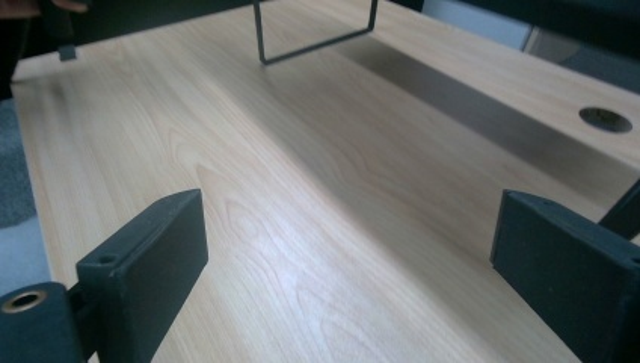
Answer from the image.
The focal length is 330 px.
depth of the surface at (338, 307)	25.4 cm
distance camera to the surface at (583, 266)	6.7 cm
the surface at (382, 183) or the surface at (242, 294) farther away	the surface at (382, 183)
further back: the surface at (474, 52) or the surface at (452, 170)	the surface at (474, 52)
